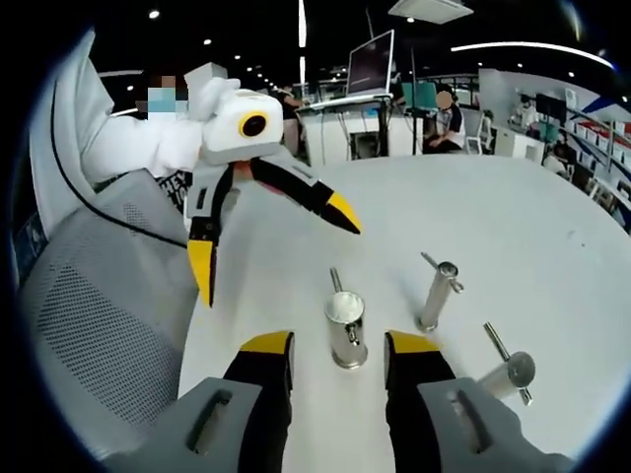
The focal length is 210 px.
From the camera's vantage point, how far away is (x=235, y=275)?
21.7cm

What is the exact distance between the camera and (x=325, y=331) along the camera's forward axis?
0.153m

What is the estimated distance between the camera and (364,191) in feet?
1.146

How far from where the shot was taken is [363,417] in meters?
0.096

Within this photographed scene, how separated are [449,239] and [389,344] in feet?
0.595

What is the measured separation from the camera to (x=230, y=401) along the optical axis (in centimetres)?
4.9

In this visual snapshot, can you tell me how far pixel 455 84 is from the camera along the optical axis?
10.052 feet

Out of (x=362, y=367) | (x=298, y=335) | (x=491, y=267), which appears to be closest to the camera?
(x=362, y=367)

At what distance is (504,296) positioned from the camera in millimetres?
144

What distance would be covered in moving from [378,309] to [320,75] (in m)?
5.018

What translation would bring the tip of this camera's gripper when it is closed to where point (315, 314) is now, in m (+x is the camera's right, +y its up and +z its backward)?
(-0.015, 0.001, -0.042)

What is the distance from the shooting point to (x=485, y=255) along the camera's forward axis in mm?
191

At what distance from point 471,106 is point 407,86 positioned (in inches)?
143.57

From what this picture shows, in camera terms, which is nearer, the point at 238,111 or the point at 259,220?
the point at 238,111

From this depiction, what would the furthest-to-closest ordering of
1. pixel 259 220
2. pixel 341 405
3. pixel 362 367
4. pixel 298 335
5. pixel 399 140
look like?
1. pixel 399 140
2. pixel 259 220
3. pixel 298 335
4. pixel 362 367
5. pixel 341 405

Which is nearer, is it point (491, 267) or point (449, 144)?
point (491, 267)

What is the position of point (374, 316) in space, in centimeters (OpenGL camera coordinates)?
(3.7, -6.1, -15.9)

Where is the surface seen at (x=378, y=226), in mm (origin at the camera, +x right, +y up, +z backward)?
(64, 20, -261)

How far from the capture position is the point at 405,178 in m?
0.383

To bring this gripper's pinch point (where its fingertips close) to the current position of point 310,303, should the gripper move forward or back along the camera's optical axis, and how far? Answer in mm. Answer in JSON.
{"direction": "forward", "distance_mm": 53}

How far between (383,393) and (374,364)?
2.4cm

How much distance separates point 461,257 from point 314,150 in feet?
6.768

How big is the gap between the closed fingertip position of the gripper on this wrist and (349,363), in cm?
2.4

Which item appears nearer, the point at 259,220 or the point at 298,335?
the point at 298,335

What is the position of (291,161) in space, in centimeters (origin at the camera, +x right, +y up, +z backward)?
(-3.9, 8.6, -21.2)

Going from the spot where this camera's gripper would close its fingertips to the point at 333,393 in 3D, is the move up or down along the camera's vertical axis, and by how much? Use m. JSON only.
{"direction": "down", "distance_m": 0.038}

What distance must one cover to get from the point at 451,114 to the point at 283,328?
2.461m
